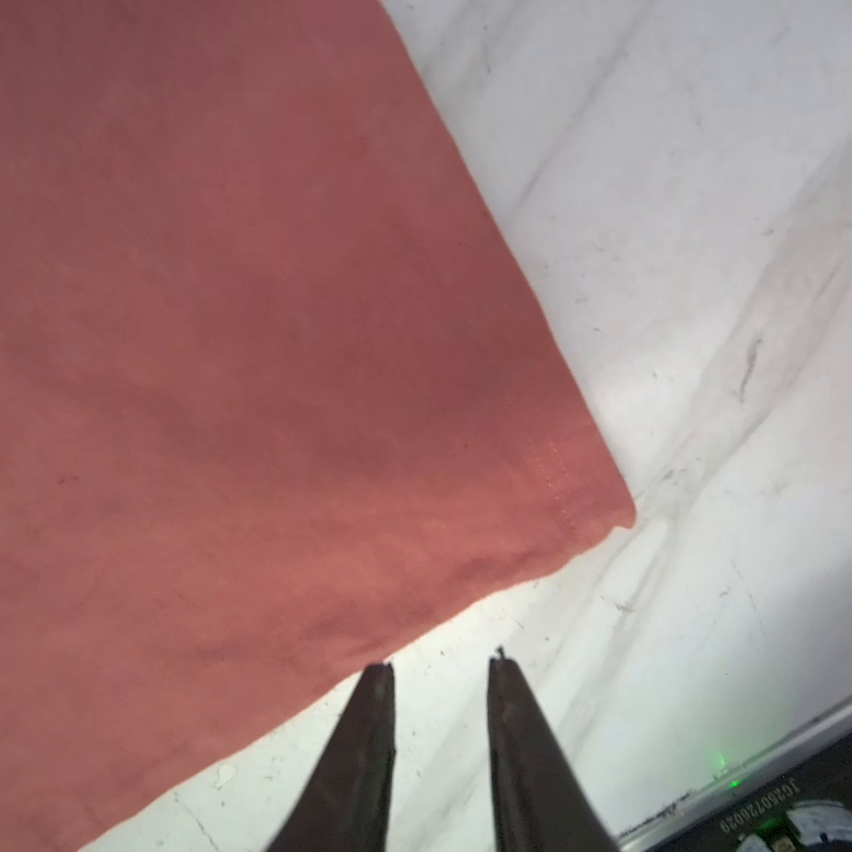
- the marble at <798, 197> horizontal offset from tool tip (centimeters; positive means right): 11.7
- the red cloth at <178, 424> lateral displacement (centimeters; use signs: + is right): -8.2
- fingertip plane to the red cloth at <178, 424> (centimeters): 7.0
